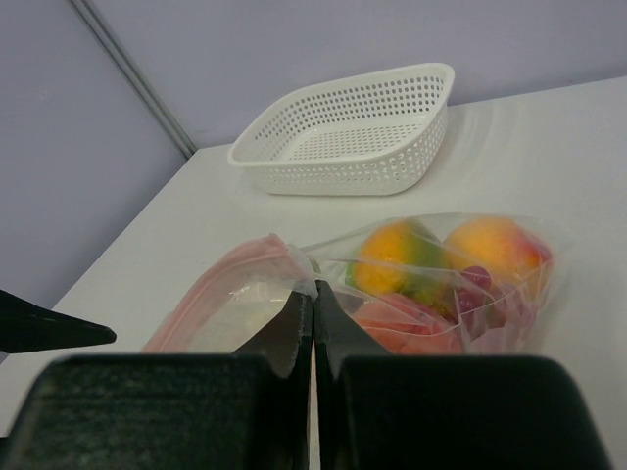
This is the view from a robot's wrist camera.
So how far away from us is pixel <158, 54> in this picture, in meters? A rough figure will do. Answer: 0.80 meters
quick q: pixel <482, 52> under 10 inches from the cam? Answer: no
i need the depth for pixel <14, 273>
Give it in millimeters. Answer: 696 millimeters
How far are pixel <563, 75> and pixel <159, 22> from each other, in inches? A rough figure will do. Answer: 28 inches
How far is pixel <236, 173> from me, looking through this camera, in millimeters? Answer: 788 millimeters
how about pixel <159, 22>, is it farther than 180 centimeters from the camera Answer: no
